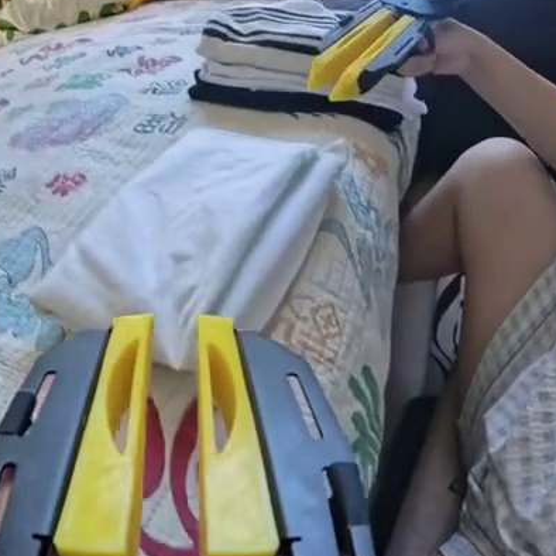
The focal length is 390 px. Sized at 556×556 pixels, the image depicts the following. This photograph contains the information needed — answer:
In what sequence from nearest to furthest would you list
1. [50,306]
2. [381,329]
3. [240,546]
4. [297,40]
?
[240,546] → [50,306] → [381,329] → [297,40]

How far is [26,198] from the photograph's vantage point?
0.45 metres

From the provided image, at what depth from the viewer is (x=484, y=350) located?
56.0cm

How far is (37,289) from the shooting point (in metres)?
0.31

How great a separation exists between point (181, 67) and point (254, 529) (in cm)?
87.9

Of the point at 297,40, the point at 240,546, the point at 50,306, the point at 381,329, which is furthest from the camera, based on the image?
the point at 297,40

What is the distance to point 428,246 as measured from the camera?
0.70 m

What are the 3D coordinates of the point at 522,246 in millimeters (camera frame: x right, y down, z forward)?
(342, -47, 506)

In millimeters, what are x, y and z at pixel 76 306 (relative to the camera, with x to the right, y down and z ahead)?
(-168, 23, 301)

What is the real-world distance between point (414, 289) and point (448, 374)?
22.8 centimetres

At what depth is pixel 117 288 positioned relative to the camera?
30.8 centimetres

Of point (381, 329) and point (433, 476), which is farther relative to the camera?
point (433, 476)

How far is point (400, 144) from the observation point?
64.0 centimetres

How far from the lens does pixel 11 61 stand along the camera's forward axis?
3.145 feet

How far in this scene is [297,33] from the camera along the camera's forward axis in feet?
1.85

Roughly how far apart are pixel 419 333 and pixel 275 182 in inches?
25.00

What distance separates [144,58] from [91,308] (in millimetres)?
765

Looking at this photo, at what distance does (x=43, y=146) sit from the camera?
21.19 inches

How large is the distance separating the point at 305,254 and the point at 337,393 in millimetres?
128

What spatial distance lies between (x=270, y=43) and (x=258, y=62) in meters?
0.04

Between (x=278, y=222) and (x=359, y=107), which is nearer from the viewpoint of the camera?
(x=278, y=222)

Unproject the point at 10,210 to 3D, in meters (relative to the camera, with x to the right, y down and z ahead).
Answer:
(-0.344, -0.096, 0.432)
